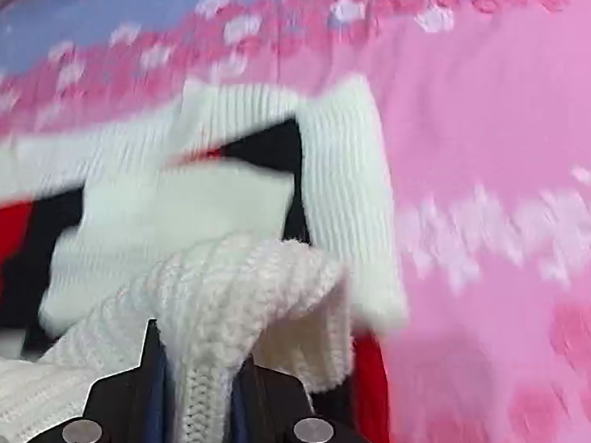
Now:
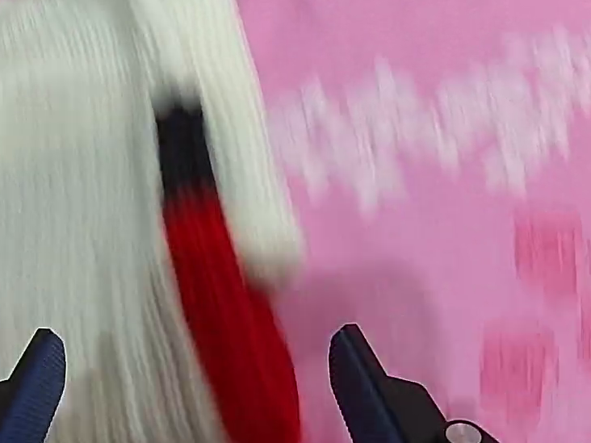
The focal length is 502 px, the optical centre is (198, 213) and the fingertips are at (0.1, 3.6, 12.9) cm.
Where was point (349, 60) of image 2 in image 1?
[456, 174]
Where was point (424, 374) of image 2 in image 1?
[476, 415]
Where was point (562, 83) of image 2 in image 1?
out of view
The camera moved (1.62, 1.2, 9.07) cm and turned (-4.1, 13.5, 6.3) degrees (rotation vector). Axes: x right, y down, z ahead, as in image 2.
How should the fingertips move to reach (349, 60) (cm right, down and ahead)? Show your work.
In image 1: (456, 174)
Lens distortion: noticeable, but triangulation still works here
Without the rotation = (456, 174) rotated by (4.1, -13.5, -6.3) degrees = (315, 122)
Parallax in y = 122 − 60 = 62 px
Pixels from centre = 122 − 213 = -91 px
Depth = (focal length × move down − pixels from centre × move ahead) ÷ parallax = (502 × 1.2 − (-91) × 9.07) ÷ 62 = (602.4 − (-825.37)) ÷ 62 = 1427.77 ÷ 62 = 23.0 cm
Right of the camera ≈ 7.4 cm
Down from the camera ≈ -7.5 cm
Offset = (right, down, depth) − fingertips = (7.4, -7.5, 23.0) − (0.1, 3.6, 12.9) = (7.3, -11.1, 10.1) cm
Would the fingertips close on that exact spot? no
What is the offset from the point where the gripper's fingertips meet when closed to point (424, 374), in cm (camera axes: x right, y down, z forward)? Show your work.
In image 1: (476, 415)
Lens distortion: too large to triangulate
Depth by eye ≈ 15.5 cm
Right of the camera ≈ 7.8 cm
Down from the camera ≈ 5.6 cm
Offset = (right, down, depth) − fingertips = (7.8, 5.6, 15.5) − (0.1, 3.6, 12.9) = (7.7, 2.0, 2.6) cm
Would the fingertips close on that exact spot? no
